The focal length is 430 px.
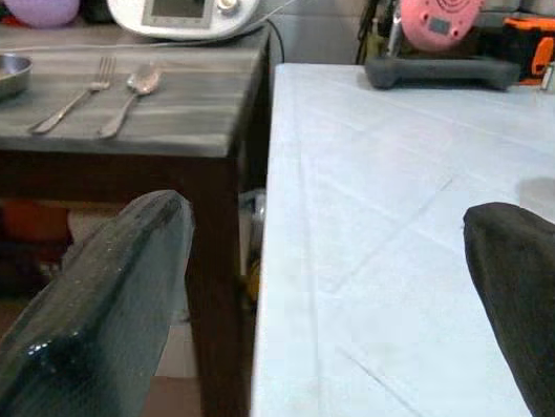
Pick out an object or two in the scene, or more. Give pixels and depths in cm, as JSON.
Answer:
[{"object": "spoon", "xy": [144, 82], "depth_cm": 52.2}, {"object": "fork", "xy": [73, 105], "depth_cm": 48.4}]

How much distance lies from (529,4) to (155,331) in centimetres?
79.2

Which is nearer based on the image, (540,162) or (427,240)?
(427,240)

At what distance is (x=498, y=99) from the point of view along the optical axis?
55.0 centimetres

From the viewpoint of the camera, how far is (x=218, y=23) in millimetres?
735

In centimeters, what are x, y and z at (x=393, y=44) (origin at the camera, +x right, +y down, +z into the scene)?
(19.1, -26.8, 68.4)

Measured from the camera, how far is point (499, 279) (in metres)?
0.087

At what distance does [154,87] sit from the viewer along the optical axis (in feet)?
1.710

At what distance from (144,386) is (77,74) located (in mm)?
610

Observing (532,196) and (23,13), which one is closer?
(532,196)

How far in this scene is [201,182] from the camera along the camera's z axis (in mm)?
446

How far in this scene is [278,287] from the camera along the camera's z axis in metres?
0.246

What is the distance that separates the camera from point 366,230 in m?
0.293

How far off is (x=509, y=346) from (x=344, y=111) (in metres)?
0.444

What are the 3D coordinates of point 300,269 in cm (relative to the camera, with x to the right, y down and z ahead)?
(1.4, 3.6, 25.9)

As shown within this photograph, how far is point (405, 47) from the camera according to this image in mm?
678

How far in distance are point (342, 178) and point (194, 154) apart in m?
0.155

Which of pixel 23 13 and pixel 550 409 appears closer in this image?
pixel 550 409
